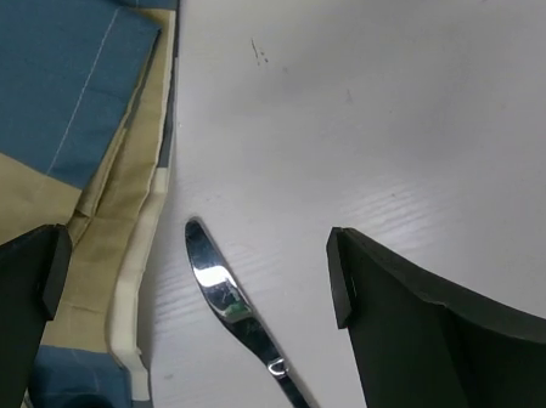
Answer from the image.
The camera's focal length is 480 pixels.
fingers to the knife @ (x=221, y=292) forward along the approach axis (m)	0.05
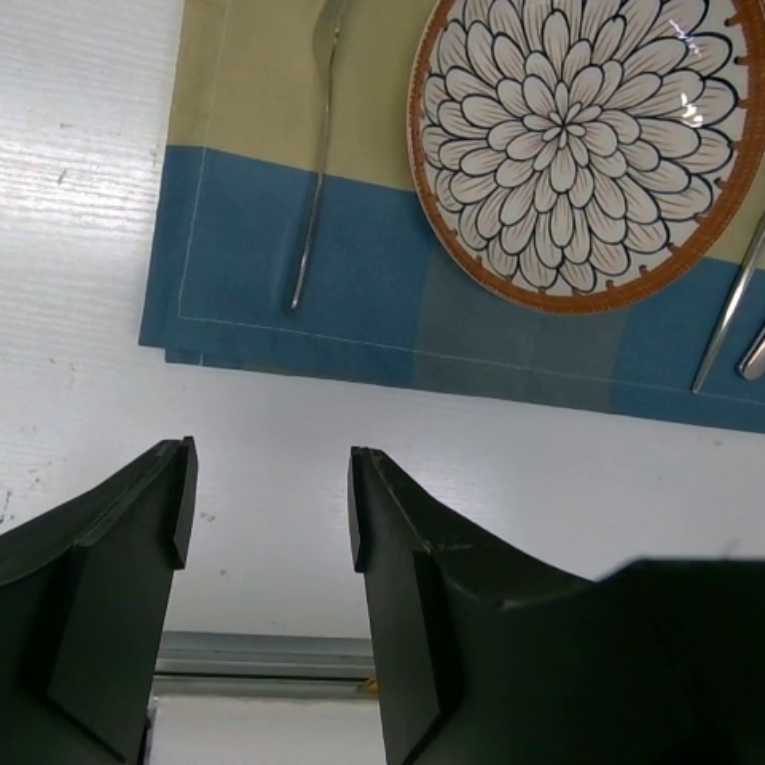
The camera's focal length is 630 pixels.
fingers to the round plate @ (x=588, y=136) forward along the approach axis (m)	0.25
